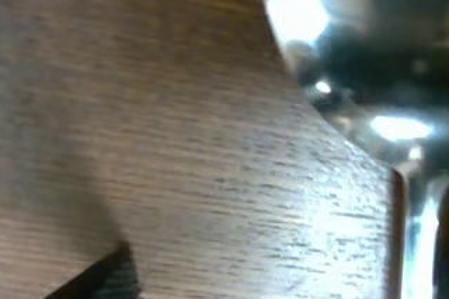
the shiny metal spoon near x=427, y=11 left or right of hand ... right
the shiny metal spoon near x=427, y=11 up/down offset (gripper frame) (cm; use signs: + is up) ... 5.7
